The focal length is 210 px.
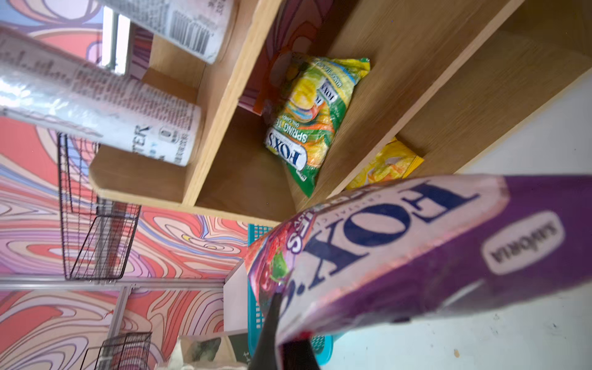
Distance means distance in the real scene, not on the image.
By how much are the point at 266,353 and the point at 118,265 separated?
94.0 cm

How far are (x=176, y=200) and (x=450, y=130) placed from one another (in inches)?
14.37

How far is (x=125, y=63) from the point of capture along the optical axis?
322 mm

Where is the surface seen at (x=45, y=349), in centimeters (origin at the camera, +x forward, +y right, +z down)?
(62.3, -72.1, 46.9)

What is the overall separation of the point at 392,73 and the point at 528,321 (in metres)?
0.277

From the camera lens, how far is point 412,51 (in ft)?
0.659

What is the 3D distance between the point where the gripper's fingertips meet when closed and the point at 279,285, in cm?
1.0

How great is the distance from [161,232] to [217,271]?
339mm

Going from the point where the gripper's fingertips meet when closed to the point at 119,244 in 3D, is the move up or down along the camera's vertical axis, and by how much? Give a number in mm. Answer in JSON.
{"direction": "down", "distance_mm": 136}

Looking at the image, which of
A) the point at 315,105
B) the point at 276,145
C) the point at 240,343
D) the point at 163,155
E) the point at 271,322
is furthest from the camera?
the point at 240,343

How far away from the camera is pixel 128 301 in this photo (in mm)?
790

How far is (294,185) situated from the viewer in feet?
1.035

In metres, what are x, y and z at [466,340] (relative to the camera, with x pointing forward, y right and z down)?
(0.248, 0.220, 0.175)

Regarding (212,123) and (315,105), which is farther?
(315,105)

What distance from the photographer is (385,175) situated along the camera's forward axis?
1.084 ft

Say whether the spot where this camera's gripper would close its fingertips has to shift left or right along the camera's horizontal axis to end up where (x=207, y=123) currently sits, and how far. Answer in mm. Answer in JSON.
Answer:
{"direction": "left", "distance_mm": 65}

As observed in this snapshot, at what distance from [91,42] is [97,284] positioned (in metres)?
0.795

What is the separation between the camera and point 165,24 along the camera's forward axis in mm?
161

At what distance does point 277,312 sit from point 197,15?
195 millimetres

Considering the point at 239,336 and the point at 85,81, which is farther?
the point at 239,336

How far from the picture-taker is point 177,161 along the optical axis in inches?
7.73

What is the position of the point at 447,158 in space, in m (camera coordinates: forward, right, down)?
(0.289, 0.229, -0.034)

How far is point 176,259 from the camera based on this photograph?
2.629 feet

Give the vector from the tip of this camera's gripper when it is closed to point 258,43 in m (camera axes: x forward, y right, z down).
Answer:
(0.035, -0.015, -0.133)

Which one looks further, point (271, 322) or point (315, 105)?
point (315, 105)

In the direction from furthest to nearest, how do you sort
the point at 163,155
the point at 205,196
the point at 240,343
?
1. the point at 240,343
2. the point at 205,196
3. the point at 163,155

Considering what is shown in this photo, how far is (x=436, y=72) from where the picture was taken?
7.00 inches
